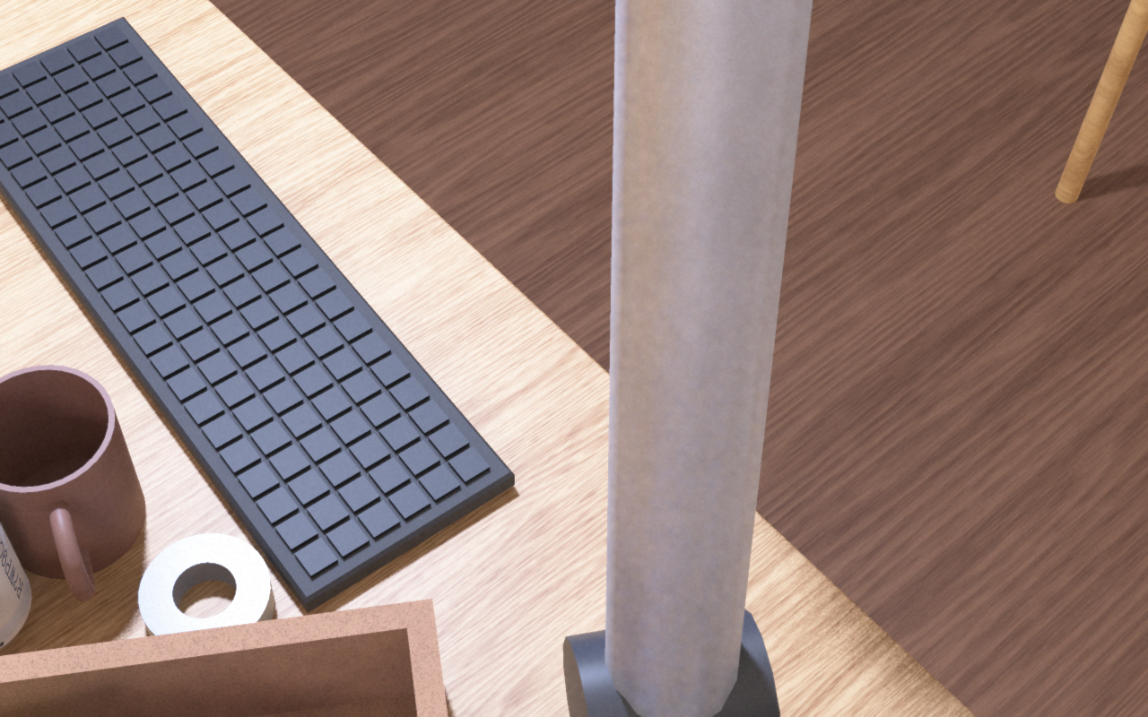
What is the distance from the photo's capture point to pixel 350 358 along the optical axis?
3.022 feet

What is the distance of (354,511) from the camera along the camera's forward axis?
2.834 ft

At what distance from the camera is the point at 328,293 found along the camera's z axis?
3.108 feet

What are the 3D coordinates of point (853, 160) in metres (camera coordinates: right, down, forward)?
(0.350, -0.248, 2.081)

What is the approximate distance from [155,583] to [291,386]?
0.442ft

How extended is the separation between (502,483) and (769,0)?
18.96 inches

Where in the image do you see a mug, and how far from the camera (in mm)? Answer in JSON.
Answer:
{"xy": [50, 449], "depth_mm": 880}

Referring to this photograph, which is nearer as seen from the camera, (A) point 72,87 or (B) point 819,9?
(A) point 72,87

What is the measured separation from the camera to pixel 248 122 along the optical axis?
1.047 m

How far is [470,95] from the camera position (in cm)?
212.7

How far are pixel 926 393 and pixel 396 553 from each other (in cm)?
112.6

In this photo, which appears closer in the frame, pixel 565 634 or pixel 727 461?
pixel 727 461

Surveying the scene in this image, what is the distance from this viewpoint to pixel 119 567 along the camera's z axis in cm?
85.9

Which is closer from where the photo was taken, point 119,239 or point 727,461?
point 727,461

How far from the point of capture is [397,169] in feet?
6.720

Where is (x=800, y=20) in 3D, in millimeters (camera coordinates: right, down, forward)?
(62, -92, 453)

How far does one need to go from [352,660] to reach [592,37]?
60.35 inches

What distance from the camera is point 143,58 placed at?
1057mm
